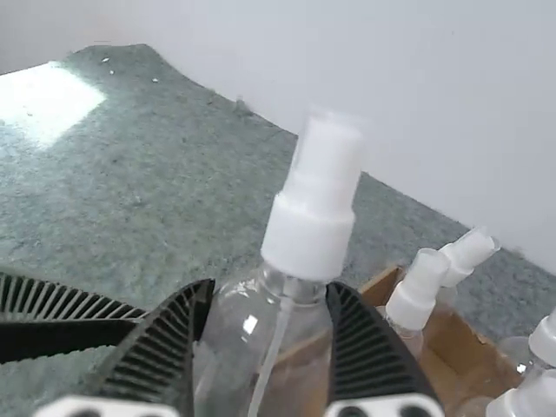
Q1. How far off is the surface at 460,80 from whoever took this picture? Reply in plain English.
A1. The surface at 460,80 sits about 40.6 cm away.

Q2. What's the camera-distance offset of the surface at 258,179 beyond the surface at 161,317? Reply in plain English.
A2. 37.0 cm.

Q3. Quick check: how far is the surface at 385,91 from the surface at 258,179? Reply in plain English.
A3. About 18.4 cm.

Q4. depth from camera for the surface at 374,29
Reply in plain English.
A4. The camera is 43.7 cm from the surface at 374,29.

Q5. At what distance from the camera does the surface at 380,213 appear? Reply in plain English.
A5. Approximately 48.6 cm.

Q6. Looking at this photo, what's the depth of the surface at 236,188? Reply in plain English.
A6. 45.2 cm from the camera.

